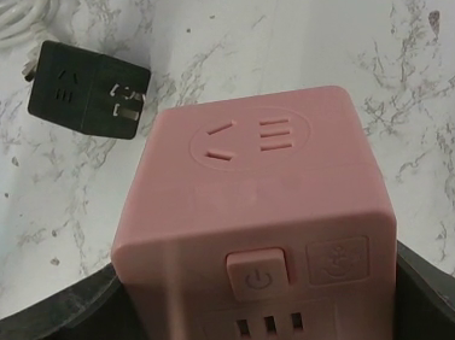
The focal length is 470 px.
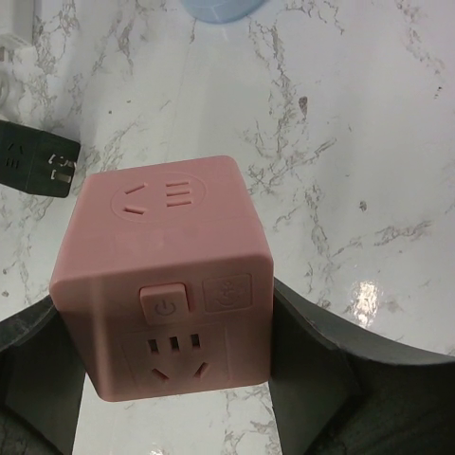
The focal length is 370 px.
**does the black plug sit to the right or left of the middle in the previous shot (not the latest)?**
left

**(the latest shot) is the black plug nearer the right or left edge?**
left

